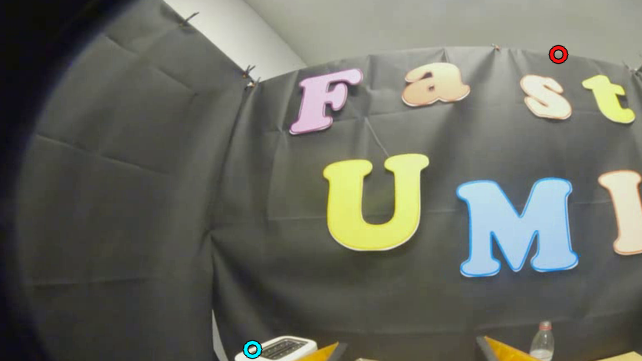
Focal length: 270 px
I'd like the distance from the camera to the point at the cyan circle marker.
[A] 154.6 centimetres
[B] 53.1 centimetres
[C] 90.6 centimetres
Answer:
[B]
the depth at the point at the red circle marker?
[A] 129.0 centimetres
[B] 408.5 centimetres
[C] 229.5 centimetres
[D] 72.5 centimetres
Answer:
[D]
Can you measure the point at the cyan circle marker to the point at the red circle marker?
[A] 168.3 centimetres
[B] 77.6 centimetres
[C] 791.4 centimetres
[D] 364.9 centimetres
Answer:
[A]
